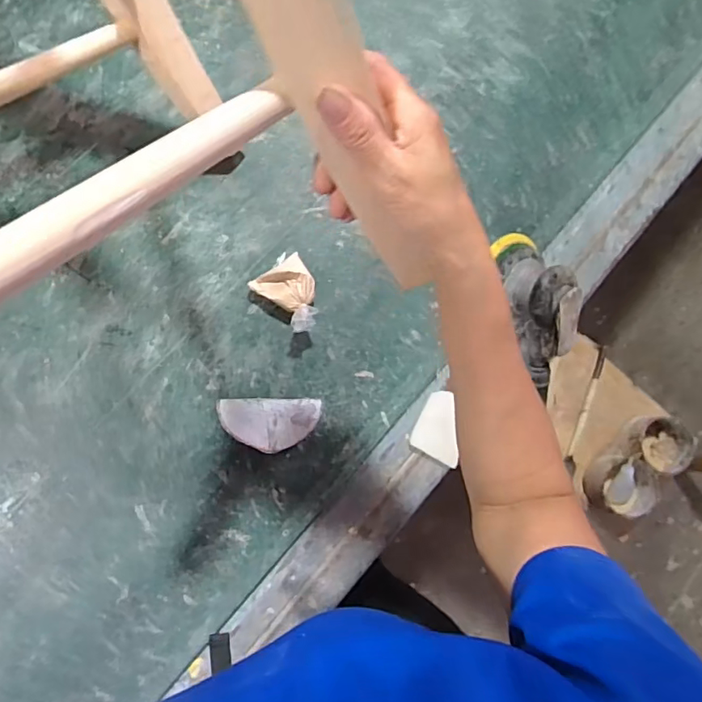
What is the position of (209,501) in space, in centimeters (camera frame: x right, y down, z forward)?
(-15.5, 16.4, 57.1)

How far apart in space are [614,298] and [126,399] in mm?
1217

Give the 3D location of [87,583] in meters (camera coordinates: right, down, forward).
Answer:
(-0.274, 0.242, 0.544)

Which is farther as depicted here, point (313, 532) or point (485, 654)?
point (313, 532)

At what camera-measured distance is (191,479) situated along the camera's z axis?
0.573m

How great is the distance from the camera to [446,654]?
0.891 ft

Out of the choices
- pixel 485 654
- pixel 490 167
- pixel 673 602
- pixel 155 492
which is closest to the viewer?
pixel 485 654

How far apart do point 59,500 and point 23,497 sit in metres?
0.035

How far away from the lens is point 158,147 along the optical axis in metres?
0.252

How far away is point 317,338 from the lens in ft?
1.991

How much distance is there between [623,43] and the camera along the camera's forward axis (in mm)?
691

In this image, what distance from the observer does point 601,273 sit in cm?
65.9

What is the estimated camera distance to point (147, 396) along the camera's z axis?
1.898ft

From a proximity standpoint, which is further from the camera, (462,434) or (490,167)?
(490,167)

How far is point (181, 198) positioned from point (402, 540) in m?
0.944

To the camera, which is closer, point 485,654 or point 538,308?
point 485,654

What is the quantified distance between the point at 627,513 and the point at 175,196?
2.336 ft

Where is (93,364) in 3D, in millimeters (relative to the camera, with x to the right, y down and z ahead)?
(-284, 15, 577)

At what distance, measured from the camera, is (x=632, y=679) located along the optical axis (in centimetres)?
22.8

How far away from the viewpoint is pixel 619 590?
0.951ft

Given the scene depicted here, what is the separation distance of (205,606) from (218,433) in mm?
181

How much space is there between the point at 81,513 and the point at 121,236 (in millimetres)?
308

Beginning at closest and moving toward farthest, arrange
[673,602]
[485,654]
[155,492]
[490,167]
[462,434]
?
[485,654] → [462,434] → [155,492] → [490,167] → [673,602]
